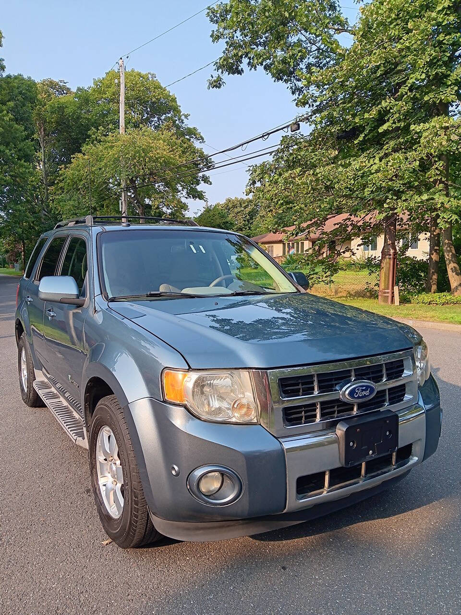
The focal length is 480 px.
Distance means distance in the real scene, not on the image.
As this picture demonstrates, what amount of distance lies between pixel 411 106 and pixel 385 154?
4.64ft

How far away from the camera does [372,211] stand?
15.5 meters

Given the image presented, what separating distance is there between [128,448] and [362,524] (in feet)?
4.86

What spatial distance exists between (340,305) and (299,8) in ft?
53.6

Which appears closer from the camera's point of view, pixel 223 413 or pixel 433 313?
pixel 223 413

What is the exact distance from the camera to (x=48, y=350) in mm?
4203

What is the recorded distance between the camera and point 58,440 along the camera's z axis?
14.2 ft

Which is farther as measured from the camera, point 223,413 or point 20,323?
point 20,323

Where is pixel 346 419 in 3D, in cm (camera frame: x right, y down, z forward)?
(58, 56, 240)

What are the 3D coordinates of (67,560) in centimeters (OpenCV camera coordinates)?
(-87, 135, 256)

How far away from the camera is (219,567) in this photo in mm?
2469

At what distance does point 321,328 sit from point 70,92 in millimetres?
58876

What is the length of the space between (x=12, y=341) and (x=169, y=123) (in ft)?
136

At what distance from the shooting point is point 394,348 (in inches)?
104

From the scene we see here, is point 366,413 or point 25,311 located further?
point 25,311

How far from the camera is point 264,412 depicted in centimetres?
223

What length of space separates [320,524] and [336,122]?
14589mm

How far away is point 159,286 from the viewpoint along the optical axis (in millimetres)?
3559

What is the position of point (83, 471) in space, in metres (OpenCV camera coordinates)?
(-1.14, 1.26, 3.70)

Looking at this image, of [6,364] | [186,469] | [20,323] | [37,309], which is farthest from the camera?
[6,364]

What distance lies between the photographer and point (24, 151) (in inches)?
1361

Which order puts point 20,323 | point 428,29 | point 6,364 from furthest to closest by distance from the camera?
point 428,29, point 6,364, point 20,323

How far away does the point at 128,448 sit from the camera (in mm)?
2398
